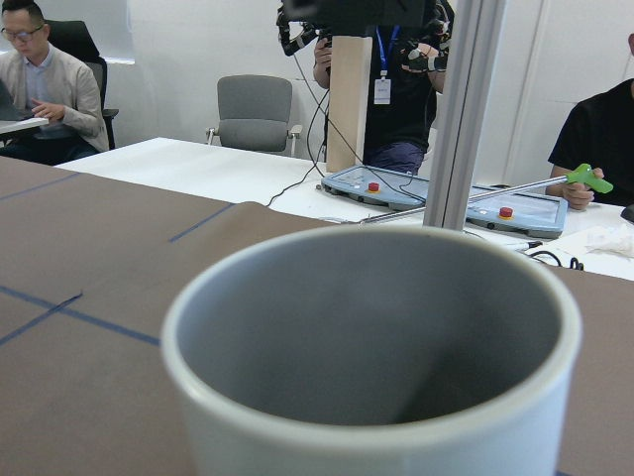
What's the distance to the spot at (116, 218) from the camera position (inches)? About 31.6 in from the camera.
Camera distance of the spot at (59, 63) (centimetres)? Estimated at 217.6 cm.
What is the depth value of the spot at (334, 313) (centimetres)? Close to 15.2 cm.
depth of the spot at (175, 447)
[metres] About 0.381 m.
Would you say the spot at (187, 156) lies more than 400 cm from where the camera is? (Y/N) N
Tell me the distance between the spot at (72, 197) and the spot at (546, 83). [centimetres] That's roughly 219.1 cm.
